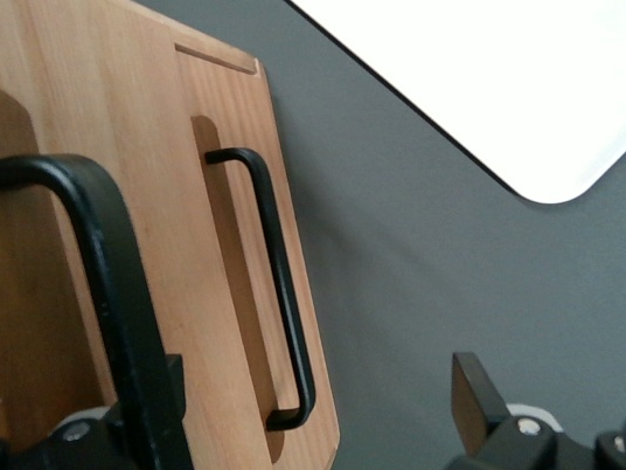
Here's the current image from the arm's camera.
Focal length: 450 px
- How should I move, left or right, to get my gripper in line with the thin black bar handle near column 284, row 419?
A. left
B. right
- A. left
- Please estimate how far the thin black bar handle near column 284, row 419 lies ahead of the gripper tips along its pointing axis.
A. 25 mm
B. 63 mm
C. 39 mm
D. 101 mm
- D. 101 mm
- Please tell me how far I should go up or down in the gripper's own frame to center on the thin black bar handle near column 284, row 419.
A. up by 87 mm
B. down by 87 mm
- B. down by 87 mm
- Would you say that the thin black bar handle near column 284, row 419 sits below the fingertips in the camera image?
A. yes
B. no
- A. yes
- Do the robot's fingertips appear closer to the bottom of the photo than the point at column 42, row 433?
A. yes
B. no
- B. no
